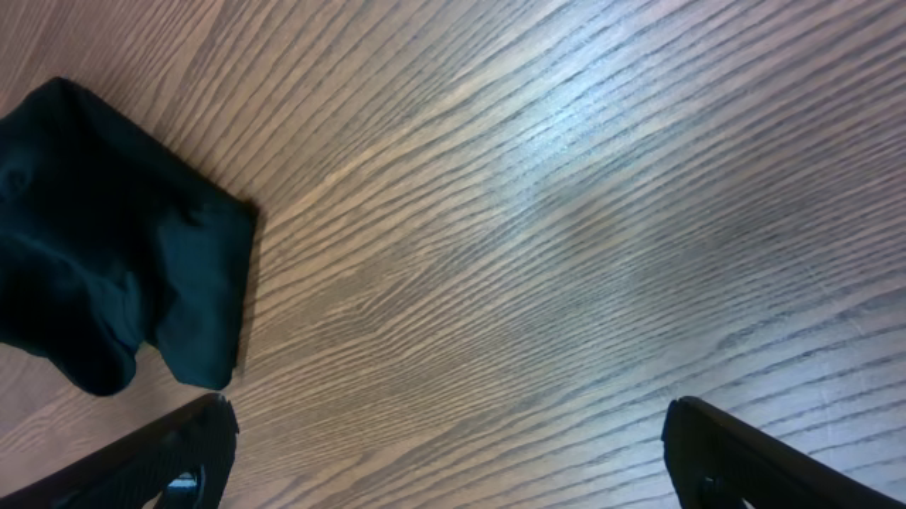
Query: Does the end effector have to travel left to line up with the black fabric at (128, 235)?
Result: yes
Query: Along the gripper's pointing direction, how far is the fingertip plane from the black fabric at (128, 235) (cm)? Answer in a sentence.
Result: The black fabric at (128, 235) lies ahead of the gripper tips, along the gripper axis, by 22.2 cm.
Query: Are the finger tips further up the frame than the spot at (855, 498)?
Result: Yes.
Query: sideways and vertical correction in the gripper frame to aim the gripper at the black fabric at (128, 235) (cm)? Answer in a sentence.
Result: It's 22.6 cm to the left and 5.0 cm down in the gripper's frame.
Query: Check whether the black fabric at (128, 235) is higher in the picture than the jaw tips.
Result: Yes.
